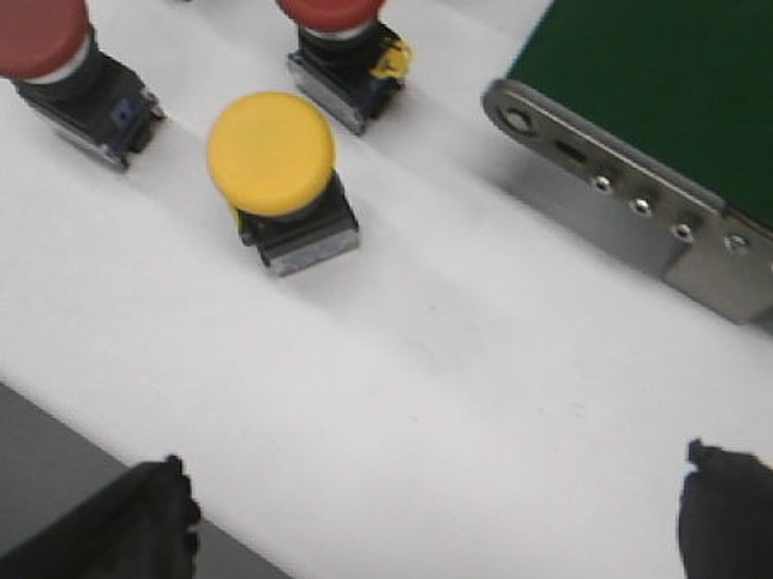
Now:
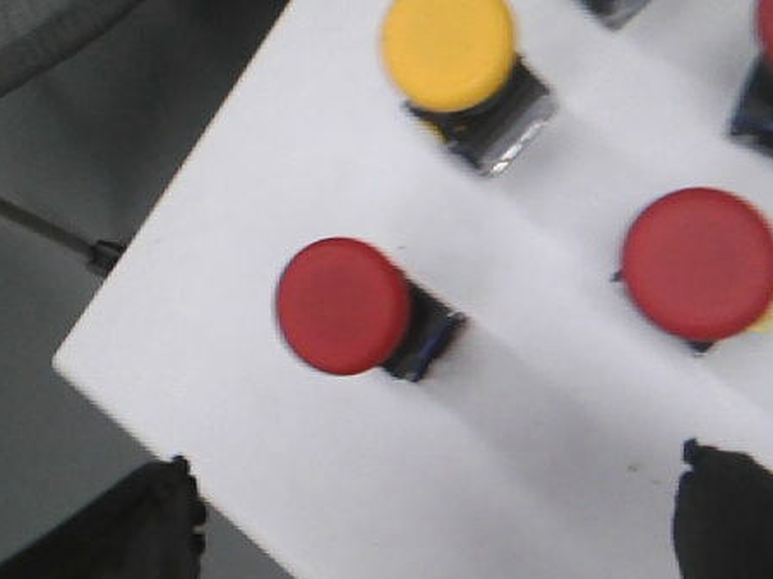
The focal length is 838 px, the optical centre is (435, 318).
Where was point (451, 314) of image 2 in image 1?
[148, 90]
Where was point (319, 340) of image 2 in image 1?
[9, 46]
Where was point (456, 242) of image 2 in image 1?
[158, 56]
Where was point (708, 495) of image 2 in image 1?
on the gripper
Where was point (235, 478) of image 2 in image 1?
out of view
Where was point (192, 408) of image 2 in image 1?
out of view
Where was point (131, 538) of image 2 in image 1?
on the gripper
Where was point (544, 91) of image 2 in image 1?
out of view
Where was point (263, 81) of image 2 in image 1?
out of view
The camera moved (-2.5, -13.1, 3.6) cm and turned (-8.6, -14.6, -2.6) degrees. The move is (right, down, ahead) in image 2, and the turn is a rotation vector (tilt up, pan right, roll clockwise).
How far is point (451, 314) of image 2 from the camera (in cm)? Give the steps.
Match in image 1: (148, 90)
Lens distortion: small
Without the rotation = (148, 90) rotated by (8.6, 14.6, 2.6) degrees = (377, -45)
Parallax in y = -45 - 314 = -359 px
Pixels from centre = -45 - 318 = -363 px
Depth = (focal length * move down - pixels from centre * move ahead) / parallax = (838 * (-13.1) - (-363) * 3.6) / (-359) = (-10977.8 - (-1306.8)) / (-359) = -9671 / (-359) = 26.9 cm
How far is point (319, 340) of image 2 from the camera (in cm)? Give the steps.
Match in image 1: (9, 46)
Lens distortion: small
Without the rotation = (9, 46) rotated by (8.6, 14.6, 2.6) degrees = (249, -84)
Parallax in y = -84 - 340 = -424 px
Pixels from centre = -84 - 318 = -402 px
Depth = (focal length * move down - pixels from centre * move ahead) / parallax = (838 * (-13.1) - (-402) * 3.6) / (-424) = (-10977.8 - (-1447.2)) / (-424) = -9530.6 / (-424) = 22.5 cm
